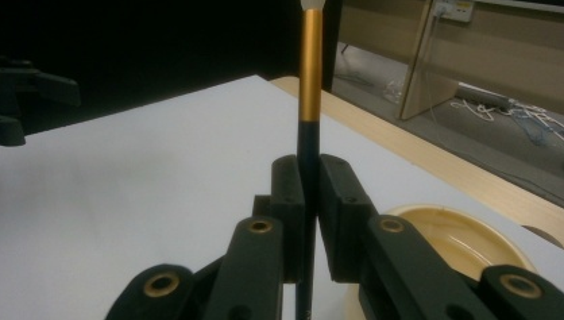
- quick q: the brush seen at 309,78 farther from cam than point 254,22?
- No.
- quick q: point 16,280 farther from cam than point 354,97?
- No.
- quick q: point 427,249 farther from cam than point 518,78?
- No.
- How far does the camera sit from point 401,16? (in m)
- About 1.81 meters.
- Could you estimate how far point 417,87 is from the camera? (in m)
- About 1.94 meters.
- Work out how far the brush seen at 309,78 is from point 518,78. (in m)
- About 1.90 meters.
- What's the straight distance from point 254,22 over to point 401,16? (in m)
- About 1.21 meters.
